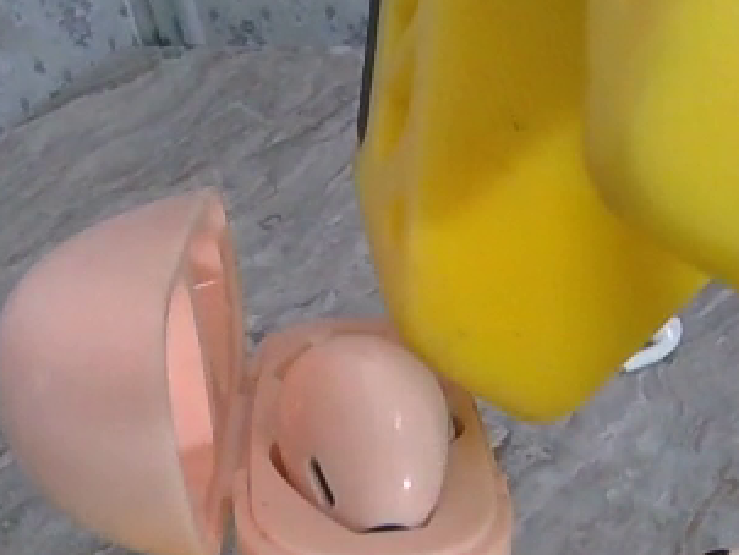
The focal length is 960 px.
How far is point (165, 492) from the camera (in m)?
0.070
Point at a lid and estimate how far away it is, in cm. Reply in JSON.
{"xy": [121, 336], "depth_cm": 6.9}
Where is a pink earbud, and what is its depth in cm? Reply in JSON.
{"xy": [365, 426], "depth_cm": 6.7}
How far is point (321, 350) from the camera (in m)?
0.071
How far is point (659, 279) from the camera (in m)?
0.076
